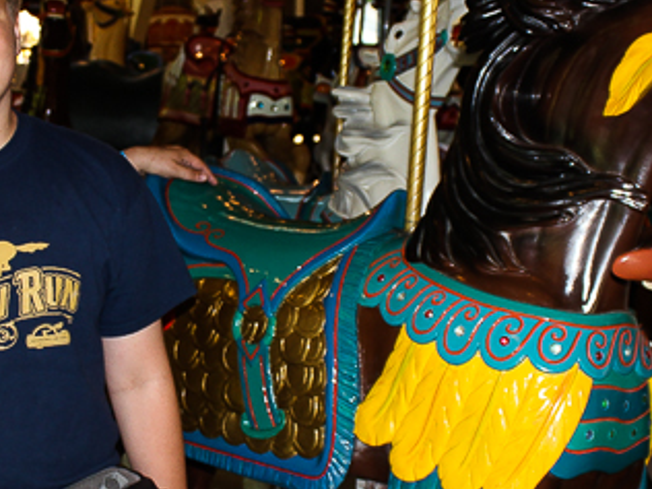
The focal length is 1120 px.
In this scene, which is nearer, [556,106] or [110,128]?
[556,106]

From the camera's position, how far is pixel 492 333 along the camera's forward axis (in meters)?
1.79

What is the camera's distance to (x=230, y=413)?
226cm

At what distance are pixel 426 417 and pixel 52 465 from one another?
0.68 meters

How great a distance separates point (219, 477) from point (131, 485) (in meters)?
3.13

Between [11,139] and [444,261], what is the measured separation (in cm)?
81

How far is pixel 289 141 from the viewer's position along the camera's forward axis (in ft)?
23.4

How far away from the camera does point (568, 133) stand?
1.77m

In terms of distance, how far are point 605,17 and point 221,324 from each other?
976mm

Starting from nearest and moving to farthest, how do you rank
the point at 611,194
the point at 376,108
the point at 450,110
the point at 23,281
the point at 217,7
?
the point at 23,281 → the point at 611,194 → the point at 376,108 → the point at 450,110 → the point at 217,7

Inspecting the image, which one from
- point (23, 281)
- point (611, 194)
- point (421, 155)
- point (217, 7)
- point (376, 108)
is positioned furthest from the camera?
point (217, 7)

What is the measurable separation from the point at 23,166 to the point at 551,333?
857mm

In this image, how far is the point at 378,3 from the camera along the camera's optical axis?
900 cm

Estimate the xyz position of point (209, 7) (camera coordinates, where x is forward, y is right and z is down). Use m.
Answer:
(8.59, -0.90, -1.81)

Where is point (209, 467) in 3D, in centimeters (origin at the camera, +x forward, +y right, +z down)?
(260, -27, 52)

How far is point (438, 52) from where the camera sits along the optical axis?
12.0ft

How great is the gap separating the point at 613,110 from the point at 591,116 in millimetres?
38

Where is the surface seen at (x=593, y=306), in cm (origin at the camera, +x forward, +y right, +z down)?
(180, 42, 10)

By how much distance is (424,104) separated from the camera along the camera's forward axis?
2232 mm

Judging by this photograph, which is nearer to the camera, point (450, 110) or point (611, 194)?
point (611, 194)

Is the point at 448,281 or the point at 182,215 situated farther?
the point at 182,215

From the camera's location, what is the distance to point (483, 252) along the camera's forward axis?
6.08ft

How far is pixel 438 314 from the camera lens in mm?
1852
